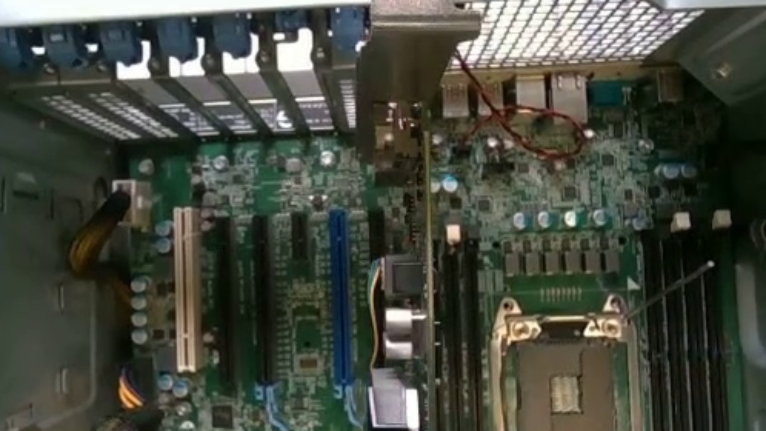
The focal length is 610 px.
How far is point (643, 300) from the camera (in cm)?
31.6
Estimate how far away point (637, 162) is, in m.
0.321
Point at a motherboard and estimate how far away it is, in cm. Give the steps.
Pixel: (586, 336)
Edges: (132, 340), (734, 325)
Apparent span = √((734 - 132)² + (340 - 325)²) = 602 px
Real span ≈ 31.8 cm
Depth = focal length × real span / apparent span = 610 × 31.8 / 602 = 32.2 cm
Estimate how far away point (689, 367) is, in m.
0.311
